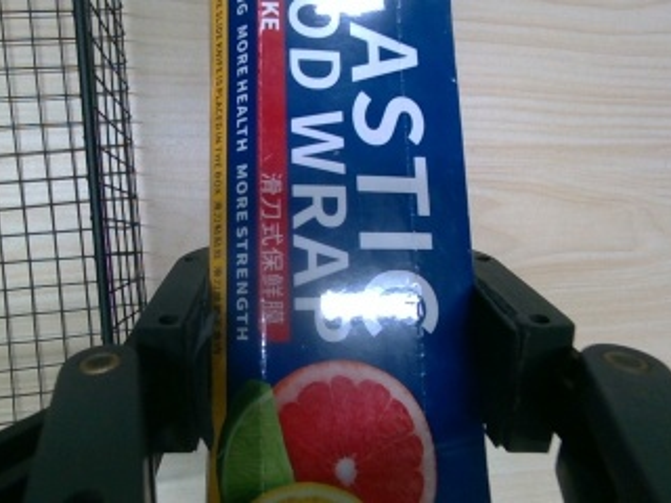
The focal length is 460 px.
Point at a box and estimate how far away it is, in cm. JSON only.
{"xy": [347, 420], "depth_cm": 7.7}
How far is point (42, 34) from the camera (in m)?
0.22
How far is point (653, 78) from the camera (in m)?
0.26
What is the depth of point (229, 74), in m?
0.09
